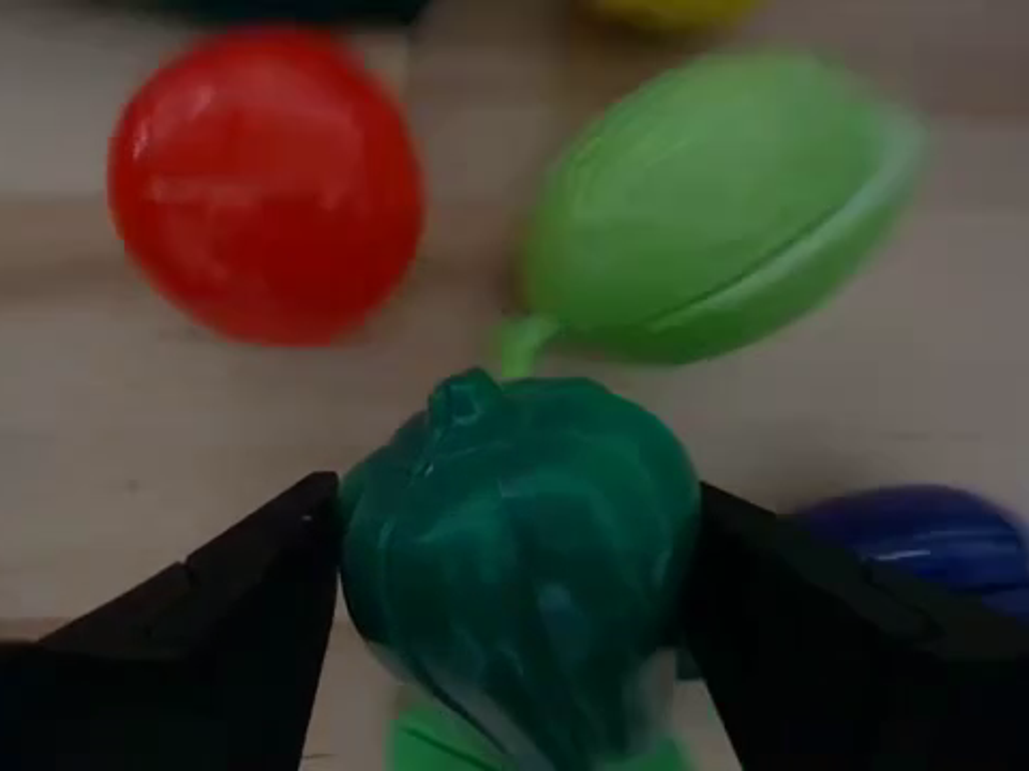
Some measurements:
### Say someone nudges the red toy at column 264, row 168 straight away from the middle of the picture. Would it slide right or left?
left

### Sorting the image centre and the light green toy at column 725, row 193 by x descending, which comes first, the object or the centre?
the object

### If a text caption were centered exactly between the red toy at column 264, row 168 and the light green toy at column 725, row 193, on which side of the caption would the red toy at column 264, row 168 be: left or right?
left

